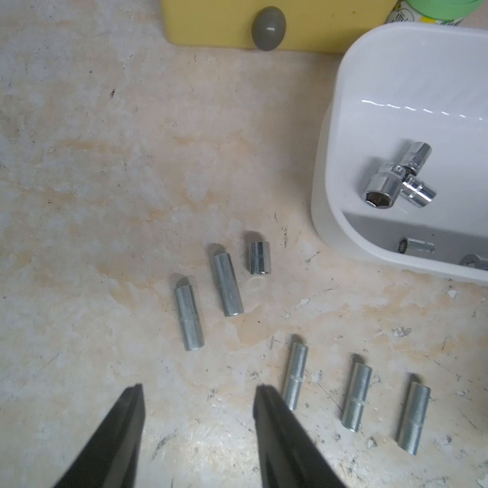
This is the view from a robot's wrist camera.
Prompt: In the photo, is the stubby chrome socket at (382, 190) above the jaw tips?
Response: Yes.

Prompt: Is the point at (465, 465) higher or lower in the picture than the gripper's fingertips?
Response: Lower.

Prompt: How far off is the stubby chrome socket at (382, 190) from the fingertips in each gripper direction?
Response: Right 5.6in, up 1.0in, forward 5.9in.

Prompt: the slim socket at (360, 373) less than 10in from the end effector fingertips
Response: Yes.

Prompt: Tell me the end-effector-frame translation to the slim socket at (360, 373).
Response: Right 4.7in, down 3.6in, forward 3.3in.

